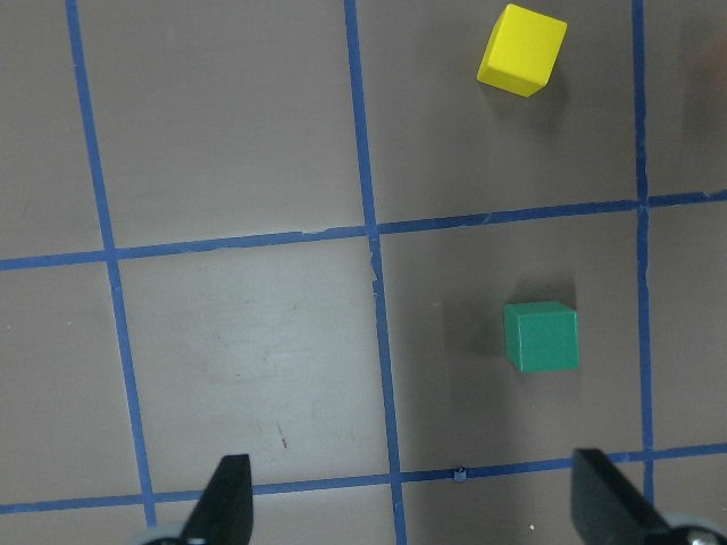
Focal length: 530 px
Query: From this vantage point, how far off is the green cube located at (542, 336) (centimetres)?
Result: 43.3
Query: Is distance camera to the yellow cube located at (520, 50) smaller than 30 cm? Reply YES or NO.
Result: NO
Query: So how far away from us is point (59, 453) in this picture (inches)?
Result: 19.9
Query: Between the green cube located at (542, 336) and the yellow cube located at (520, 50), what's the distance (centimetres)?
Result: 22.7
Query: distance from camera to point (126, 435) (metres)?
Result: 0.501
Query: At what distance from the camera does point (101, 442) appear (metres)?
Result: 0.502
